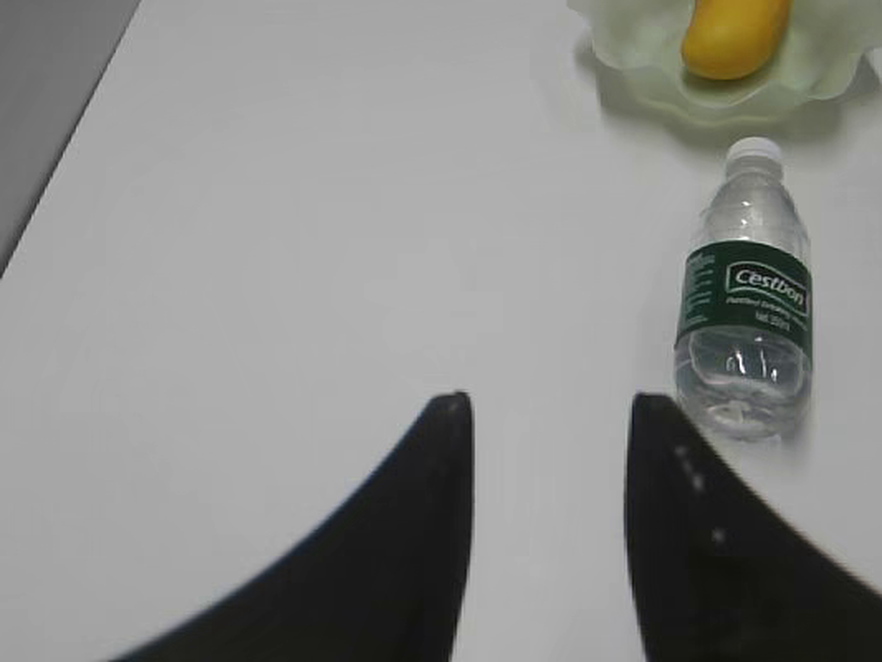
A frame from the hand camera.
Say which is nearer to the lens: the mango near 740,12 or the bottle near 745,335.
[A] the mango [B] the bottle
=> [B] the bottle
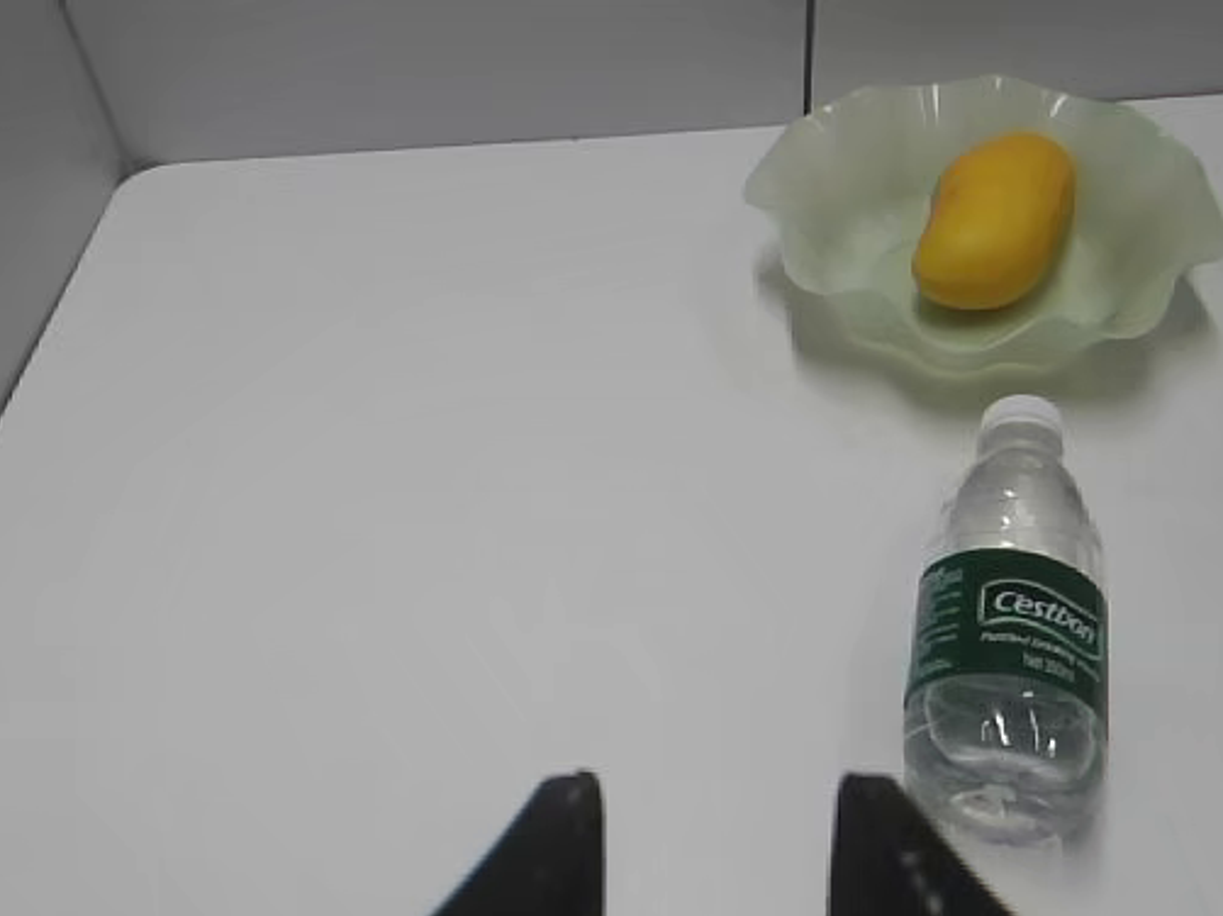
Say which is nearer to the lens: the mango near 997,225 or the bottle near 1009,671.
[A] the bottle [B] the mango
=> [A] the bottle
